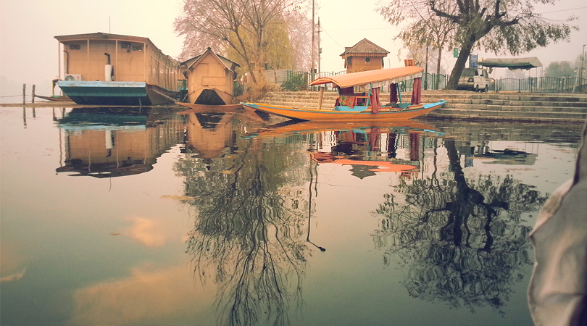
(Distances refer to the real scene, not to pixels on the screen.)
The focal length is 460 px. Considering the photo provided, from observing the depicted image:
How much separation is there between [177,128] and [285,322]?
13.5 meters

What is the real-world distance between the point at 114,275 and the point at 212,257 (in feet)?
2.36

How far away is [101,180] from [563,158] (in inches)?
330

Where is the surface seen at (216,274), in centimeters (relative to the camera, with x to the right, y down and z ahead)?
(-55, 79, 327)

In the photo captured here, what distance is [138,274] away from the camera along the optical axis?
3.24 meters

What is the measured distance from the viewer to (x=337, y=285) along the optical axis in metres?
3.09

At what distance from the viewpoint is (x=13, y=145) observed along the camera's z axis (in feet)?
32.6

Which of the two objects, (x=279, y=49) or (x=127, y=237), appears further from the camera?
(x=279, y=49)

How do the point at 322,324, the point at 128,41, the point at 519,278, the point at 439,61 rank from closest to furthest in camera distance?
1. the point at 322,324
2. the point at 519,278
3. the point at 128,41
4. the point at 439,61

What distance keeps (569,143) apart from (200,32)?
4841 cm

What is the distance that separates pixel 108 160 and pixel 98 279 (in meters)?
5.47

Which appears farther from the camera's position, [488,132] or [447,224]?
[488,132]

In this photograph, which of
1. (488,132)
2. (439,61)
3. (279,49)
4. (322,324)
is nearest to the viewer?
(322,324)

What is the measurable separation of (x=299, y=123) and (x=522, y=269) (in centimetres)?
1556

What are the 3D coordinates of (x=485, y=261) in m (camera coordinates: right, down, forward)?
(1.47, 0.76, 3.53)

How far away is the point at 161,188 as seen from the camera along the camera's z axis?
235 inches

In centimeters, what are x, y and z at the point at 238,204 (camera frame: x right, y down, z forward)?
(-61, 46, 511)

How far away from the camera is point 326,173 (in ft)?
23.7

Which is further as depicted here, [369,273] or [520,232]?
[520,232]

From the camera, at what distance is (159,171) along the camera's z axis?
7.27 meters

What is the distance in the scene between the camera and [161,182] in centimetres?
634

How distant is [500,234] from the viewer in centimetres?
419

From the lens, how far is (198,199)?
17.5ft
